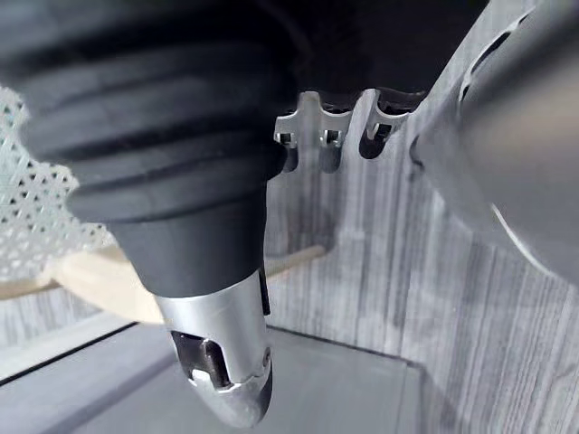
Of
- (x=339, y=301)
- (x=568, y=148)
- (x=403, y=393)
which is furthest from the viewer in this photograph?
(x=339, y=301)

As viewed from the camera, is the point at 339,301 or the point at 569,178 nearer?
the point at 569,178

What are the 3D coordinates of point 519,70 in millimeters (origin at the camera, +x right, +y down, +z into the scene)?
(111, -73, 126)

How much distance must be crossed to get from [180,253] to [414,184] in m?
0.609

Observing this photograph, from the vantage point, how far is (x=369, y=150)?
7.70 inches

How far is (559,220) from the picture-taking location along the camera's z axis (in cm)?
12.9

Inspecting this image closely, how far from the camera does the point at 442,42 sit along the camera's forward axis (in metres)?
0.080

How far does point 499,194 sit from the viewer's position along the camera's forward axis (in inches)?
6.35

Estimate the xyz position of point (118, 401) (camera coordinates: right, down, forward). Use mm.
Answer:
(-270, 288, 447)

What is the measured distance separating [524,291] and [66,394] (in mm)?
852

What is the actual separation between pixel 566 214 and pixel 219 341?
0.161 metres

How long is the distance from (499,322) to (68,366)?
820 millimetres

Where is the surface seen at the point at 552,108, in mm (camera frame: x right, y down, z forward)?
(113, -50, 112)

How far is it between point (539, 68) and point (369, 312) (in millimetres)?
623

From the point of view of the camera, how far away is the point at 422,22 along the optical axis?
0.071 m

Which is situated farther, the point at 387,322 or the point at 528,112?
the point at 387,322

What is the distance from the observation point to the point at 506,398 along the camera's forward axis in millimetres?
556

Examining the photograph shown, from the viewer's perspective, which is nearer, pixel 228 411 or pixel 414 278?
pixel 228 411

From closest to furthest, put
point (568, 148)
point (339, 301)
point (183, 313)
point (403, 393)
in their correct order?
point (183, 313)
point (568, 148)
point (403, 393)
point (339, 301)

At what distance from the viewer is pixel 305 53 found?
2.50 inches

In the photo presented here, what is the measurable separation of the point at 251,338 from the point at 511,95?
0.163m

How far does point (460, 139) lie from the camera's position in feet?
0.627

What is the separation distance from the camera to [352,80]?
0.077 m
